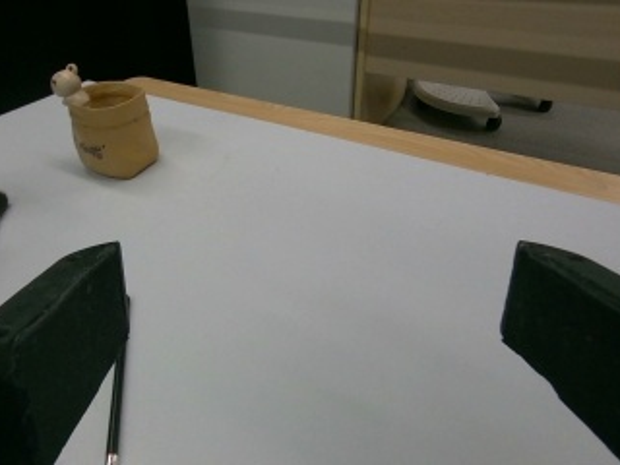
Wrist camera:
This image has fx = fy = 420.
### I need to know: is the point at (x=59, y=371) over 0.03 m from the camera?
Yes.

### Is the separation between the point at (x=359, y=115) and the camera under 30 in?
No.

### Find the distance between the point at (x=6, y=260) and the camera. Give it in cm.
31.8

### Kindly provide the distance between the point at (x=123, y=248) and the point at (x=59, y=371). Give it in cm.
29.1

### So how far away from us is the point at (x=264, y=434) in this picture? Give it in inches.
8.6

